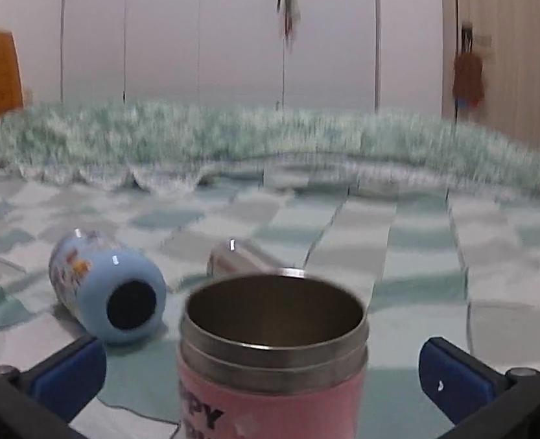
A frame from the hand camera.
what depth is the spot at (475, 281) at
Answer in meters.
0.471
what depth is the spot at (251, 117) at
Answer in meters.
1.142
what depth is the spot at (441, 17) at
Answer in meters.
1.927
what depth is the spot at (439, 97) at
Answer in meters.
2.011
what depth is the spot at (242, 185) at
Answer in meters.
0.983
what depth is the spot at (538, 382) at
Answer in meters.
0.080
